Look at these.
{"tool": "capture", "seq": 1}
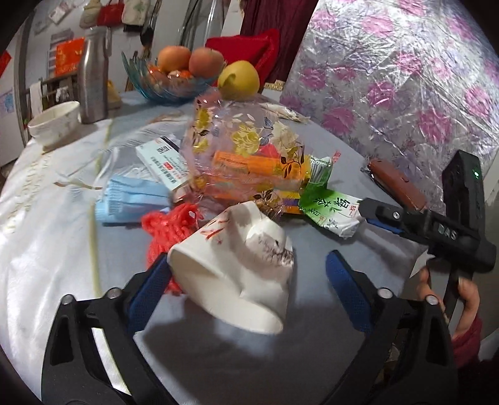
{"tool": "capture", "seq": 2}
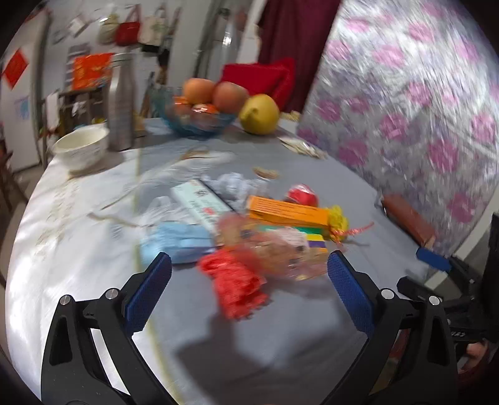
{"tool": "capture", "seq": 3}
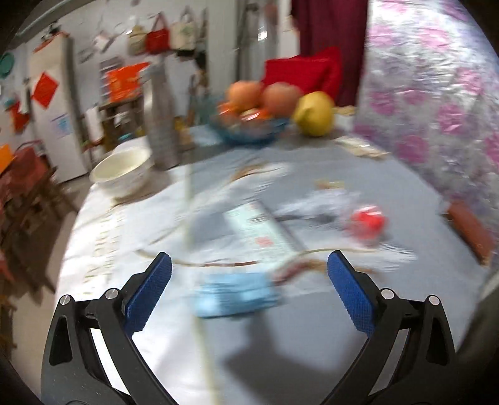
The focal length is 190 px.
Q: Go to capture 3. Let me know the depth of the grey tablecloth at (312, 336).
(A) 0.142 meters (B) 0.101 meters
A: (A) 0.142 meters
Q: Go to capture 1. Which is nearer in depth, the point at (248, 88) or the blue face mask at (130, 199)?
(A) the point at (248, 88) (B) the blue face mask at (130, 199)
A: (B) the blue face mask at (130, 199)
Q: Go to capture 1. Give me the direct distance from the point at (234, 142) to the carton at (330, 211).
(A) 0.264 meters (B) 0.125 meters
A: (B) 0.125 meters
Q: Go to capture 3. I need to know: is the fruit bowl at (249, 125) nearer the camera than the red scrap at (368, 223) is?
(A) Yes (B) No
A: (B) No
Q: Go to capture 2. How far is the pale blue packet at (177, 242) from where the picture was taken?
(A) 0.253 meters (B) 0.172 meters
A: (B) 0.172 meters
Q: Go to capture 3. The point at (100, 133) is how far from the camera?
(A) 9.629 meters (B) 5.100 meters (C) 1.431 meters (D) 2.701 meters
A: (C) 1.431 meters
